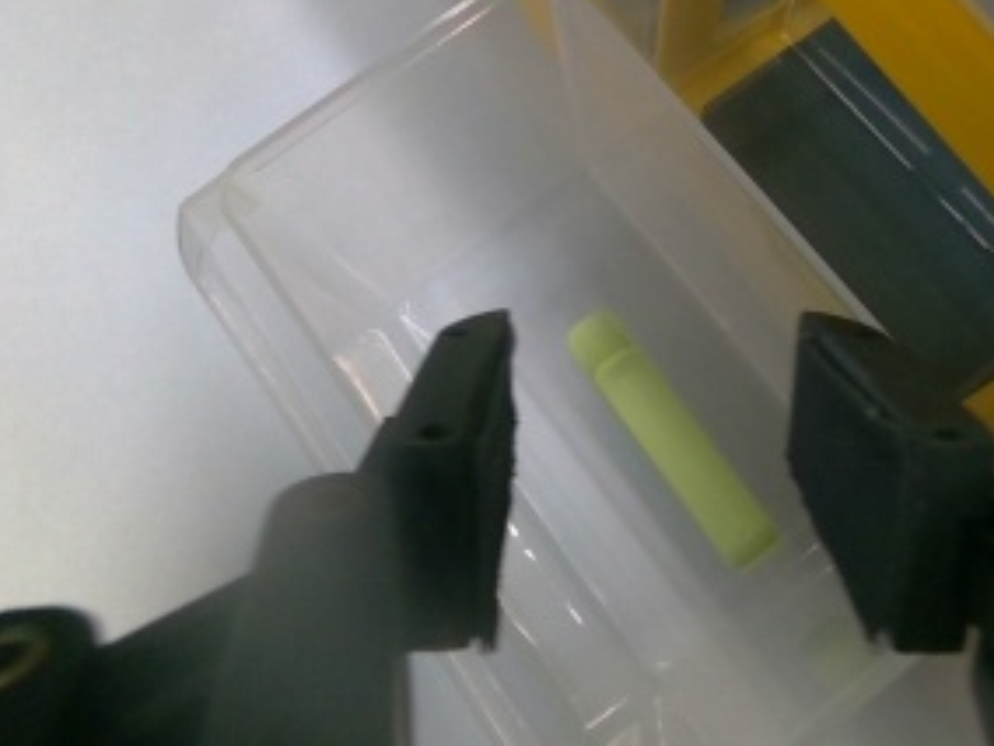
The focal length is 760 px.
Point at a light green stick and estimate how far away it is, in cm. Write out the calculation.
Pixel: (670, 432)
Endpoints: (584, 320), (760, 556)
Apparent size = sqrt((760 - 584)^2 + (556 - 320)^2) = 294 px
True size ≈ 6.6 cm
Distance = focal length * true size / apparent size = 760 * 6.6 / 294 = 17.1 cm
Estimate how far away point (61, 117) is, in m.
0.240
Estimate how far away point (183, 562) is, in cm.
20.5
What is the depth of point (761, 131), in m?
0.206
